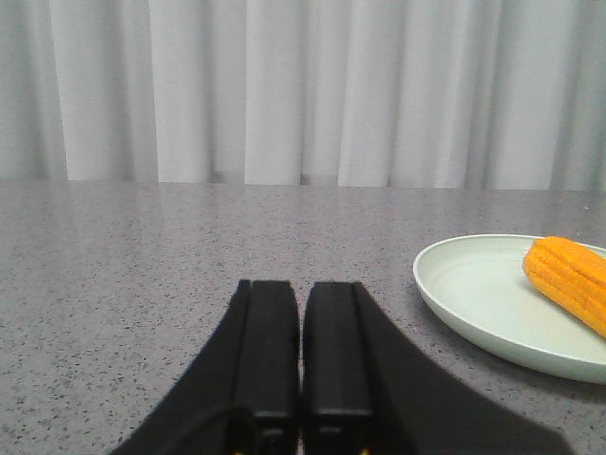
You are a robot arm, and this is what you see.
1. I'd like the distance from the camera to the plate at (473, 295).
I'd say 0.362 m.
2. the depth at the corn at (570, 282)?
Maybe 0.327 m.
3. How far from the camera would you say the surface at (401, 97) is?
Approximately 0.672 m.
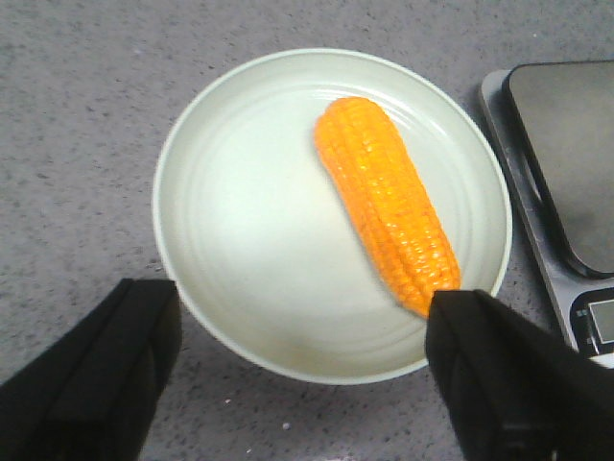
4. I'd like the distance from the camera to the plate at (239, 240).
I'd say 0.264 m.
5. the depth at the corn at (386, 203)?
Maybe 0.250 m.
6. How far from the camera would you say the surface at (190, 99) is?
Approximately 0.304 m.
